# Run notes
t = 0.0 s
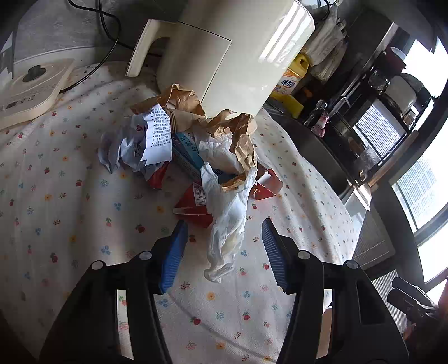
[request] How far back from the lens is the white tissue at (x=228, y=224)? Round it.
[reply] Its depth is about 11 centimeters.
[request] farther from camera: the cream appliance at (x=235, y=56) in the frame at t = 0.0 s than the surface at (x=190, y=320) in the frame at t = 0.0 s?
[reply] yes
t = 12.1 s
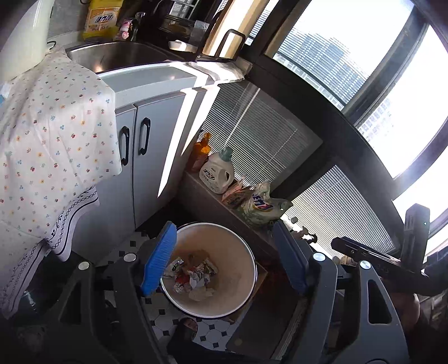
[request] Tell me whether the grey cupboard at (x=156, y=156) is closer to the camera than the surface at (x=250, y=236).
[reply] yes
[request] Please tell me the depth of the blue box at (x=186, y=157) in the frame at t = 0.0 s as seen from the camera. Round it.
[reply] That's 17 centimeters.
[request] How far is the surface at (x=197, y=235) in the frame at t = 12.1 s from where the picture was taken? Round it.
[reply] I'd say 45 centimeters.
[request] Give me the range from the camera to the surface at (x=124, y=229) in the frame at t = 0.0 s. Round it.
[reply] It's about 12 centimeters away.
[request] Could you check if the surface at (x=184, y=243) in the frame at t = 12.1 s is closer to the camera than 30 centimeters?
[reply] no
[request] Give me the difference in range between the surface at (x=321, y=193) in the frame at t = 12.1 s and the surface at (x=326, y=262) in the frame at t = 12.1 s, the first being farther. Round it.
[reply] 63 centimeters.
